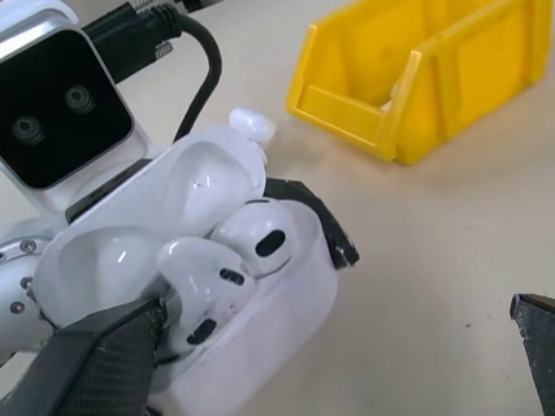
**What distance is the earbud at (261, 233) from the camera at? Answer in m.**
Along the camera's viewing axis, the earbud at (261, 233) is 0.113 meters out.

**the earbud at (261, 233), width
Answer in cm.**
The span of the earbud at (261, 233) from edge to edge is 1.6 centimeters.

